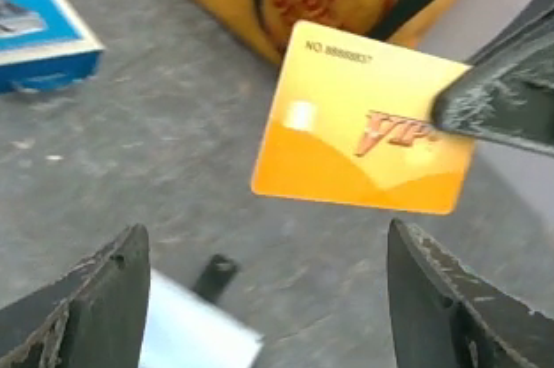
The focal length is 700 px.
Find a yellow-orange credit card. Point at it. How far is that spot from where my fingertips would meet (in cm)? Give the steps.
Where the fingertips would meet: at (266, 246), depth: about 14.9 cm
Yellow-orange credit card: at (349, 138), depth: about 22.0 cm
Ahead = object depth - fingertip depth = 22.0 - 14.9 = 7.1 cm
Right of the fingertips: about 2.5 cm
Down from the fingertips: about -2.4 cm
Distance = sqrt(ahead^2 + right^2 + down^2) = sqrt(7.1^2 + 2.5^2 + (-2.4)^2) = 7.9 cm
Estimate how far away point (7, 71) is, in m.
0.525
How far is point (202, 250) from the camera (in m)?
0.539
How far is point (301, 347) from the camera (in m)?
0.526
